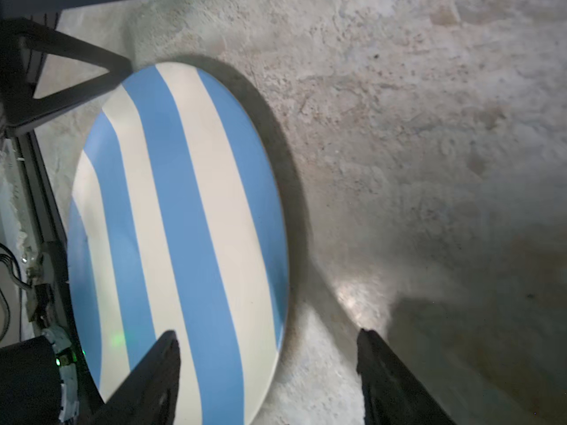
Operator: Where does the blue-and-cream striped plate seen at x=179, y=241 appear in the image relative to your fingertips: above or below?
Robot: The blue-and-cream striped plate seen at x=179, y=241 appears above the fingertips in the image.
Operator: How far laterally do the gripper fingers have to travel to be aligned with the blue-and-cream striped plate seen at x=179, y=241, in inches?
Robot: It's 1.8 inches to the left.
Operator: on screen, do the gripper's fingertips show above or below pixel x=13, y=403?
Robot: In the picture, the gripper's fingertips are above pixel x=13, y=403.
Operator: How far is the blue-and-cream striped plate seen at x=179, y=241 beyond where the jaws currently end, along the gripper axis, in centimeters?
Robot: 7.0 centimeters forward.
